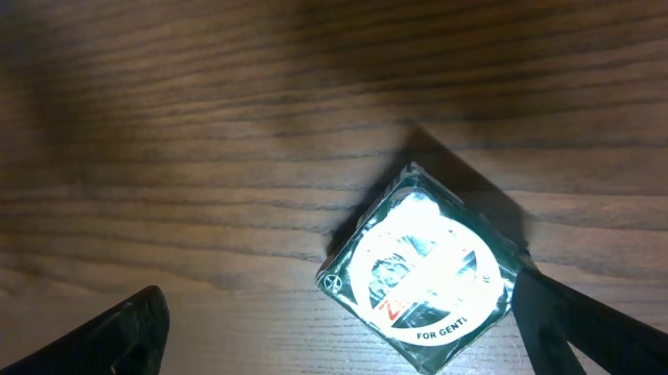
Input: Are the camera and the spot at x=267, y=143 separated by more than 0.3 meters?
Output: No.
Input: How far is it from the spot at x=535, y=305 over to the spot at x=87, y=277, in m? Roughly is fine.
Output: 0.24 meters.
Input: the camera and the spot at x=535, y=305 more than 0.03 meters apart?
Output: Yes.
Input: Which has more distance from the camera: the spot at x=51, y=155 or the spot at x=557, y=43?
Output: The spot at x=51, y=155.
